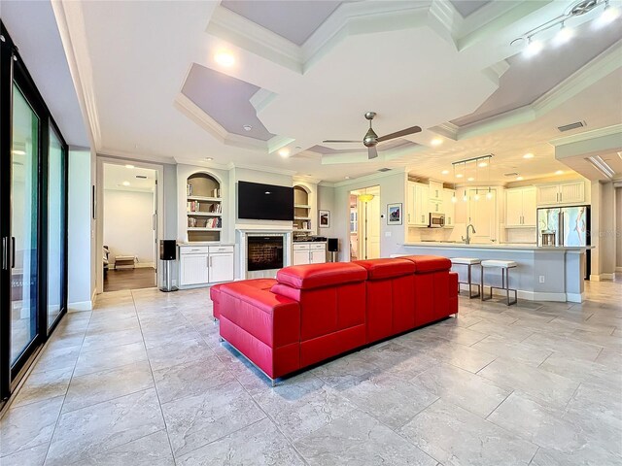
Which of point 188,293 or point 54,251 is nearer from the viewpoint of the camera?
point 54,251

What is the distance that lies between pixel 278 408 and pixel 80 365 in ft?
5.93

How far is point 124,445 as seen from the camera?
4.85 ft

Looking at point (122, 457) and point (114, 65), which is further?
point (114, 65)

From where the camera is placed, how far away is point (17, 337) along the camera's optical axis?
2.39 m

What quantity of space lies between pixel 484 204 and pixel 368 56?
7.42 m

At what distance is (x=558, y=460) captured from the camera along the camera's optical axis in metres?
1.36

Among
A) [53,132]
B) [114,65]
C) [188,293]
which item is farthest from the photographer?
[188,293]

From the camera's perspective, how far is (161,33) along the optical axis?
6.98 ft

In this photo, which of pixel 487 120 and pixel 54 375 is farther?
pixel 487 120

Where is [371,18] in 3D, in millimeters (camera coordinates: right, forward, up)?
(433, 2055, 1526)

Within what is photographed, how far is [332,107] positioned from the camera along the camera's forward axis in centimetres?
334

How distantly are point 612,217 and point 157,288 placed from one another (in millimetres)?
10516

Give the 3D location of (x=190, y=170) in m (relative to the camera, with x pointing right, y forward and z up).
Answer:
(-2.46, 5.86, 1.27)

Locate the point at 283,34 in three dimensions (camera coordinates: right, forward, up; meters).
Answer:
(-0.23, 2.35, 1.62)

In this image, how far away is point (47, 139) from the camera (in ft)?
9.64

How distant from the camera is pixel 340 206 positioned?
839 centimetres

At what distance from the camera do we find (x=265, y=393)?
196 cm

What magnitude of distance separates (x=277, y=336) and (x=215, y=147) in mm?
3999

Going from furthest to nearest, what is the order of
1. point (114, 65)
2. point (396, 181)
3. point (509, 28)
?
point (396, 181) → point (114, 65) → point (509, 28)

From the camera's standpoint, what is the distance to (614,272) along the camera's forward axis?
7086mm

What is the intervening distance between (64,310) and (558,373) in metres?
5.45

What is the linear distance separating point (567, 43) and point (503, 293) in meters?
3.93
